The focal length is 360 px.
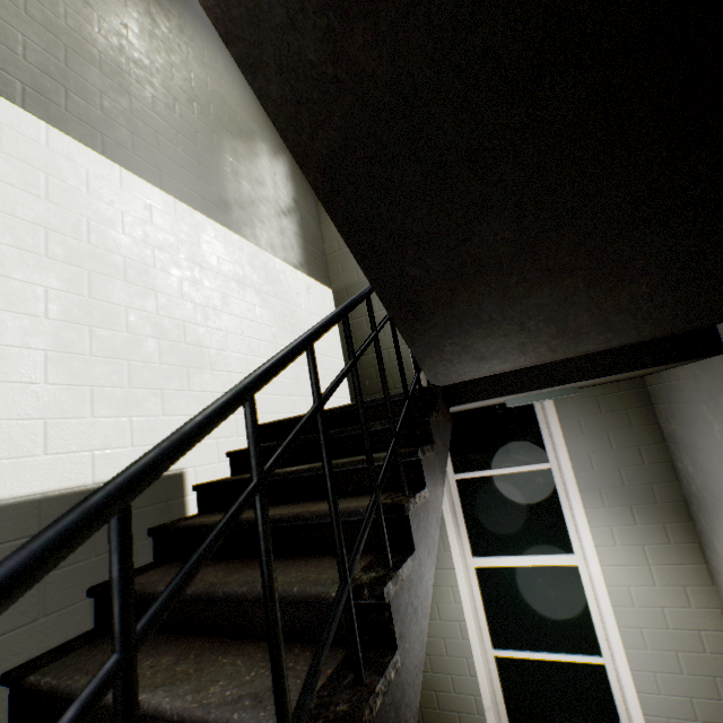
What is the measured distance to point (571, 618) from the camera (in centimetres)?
351

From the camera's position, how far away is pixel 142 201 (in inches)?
97.7

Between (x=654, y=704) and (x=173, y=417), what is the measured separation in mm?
4512

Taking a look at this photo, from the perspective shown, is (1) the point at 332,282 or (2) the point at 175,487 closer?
(2) the point at 175,487

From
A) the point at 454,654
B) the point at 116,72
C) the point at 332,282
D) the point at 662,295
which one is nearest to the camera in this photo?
the point at 662,295

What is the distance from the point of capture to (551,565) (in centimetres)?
362

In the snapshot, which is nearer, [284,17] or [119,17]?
[284,17]

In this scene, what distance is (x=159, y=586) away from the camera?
1.49 meters

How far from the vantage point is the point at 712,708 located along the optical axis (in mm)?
2895

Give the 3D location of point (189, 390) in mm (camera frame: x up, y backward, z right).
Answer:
(-195, -2443, -1164)

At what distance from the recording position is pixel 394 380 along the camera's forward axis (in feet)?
14.3

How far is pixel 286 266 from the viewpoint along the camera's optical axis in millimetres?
3980

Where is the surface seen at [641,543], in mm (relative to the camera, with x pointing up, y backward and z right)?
(-1616, -3201, 2476)

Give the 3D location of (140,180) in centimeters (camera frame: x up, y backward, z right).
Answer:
(126, -251, -153)

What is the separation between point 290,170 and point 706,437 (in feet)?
16.2

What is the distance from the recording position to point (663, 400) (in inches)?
117

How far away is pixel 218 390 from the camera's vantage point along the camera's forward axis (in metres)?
2.67

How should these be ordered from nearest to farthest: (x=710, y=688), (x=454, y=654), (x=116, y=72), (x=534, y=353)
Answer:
1. (x=534, y=353)
2. (x=116, y=72)
3. (x=710, y=688)
4. (x=454, y=654)

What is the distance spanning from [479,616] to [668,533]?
6.48 feet

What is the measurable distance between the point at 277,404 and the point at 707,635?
404 cm

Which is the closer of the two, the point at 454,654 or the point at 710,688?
the point at 710,688

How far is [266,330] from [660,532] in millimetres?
3930

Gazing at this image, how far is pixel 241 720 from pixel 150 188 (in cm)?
296
